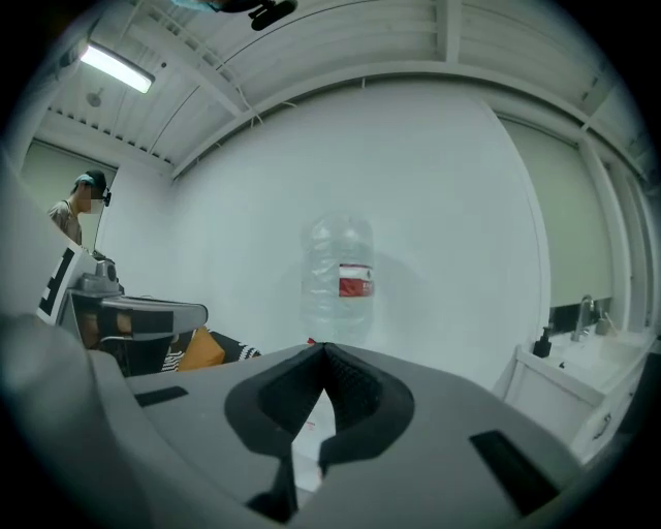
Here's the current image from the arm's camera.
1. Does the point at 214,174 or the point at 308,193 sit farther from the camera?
point at 214,174
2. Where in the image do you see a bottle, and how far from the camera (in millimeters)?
338,274, 466 mm
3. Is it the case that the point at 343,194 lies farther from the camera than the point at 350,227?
yep
